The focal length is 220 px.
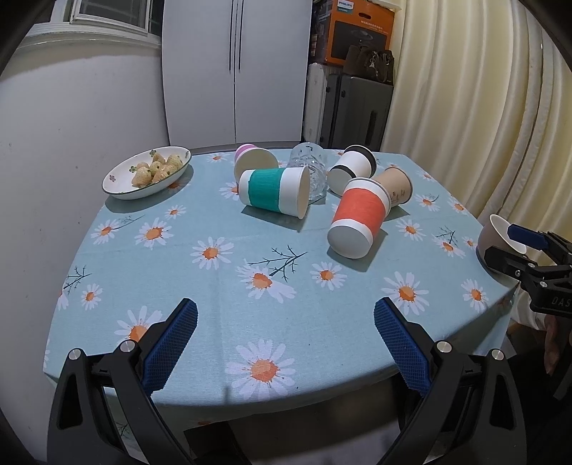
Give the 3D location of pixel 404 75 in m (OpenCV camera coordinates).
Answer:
(0.657, -0.917, 0.847)

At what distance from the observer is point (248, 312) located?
0.212 metres

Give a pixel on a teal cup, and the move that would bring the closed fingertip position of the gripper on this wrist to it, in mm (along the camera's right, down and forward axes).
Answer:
(274, 192), offset (-18, -97, 157)

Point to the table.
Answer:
[215, 279]

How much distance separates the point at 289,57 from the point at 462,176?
4.264 ft

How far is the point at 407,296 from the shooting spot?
232 mm

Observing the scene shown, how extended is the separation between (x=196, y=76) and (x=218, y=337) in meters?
1.582

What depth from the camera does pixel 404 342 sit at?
0.246ft

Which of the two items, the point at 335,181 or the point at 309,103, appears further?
the point at 309,103

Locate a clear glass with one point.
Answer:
(311, 172)

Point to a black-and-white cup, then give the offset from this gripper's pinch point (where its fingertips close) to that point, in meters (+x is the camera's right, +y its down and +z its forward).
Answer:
[352,170], offset (0.109, -0.150, 0.216)

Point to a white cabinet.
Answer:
(232, 72)

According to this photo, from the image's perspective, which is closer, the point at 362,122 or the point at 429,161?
the point at 429,161

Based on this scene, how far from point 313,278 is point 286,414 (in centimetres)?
47.0

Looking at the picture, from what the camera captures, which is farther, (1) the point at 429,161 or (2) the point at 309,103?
(2) the point at 309,103

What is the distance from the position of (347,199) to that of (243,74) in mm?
1434

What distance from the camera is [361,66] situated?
2.940ft

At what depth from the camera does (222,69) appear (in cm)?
110.7

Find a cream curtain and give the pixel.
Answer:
[483, 89]

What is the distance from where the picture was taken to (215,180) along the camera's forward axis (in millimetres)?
396

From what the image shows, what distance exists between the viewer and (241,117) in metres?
1.388

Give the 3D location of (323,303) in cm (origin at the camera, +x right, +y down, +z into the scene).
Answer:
(3.8, 6.8, 22.4)

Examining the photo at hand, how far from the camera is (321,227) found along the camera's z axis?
1.028ft
